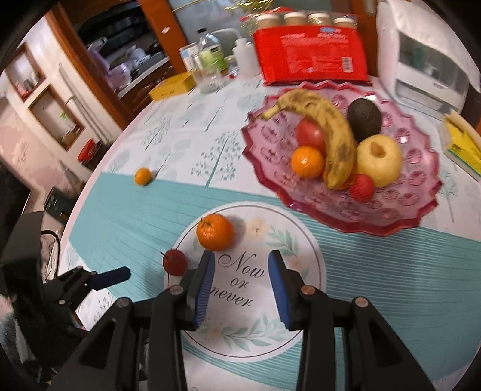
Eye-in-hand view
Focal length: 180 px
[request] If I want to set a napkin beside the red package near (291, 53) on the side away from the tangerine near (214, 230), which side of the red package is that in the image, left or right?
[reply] right
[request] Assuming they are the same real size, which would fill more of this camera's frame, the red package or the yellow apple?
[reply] the yellow apple
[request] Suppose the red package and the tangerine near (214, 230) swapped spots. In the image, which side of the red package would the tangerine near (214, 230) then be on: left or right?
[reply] right
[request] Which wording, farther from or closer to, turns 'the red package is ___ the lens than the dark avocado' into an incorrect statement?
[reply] closer to
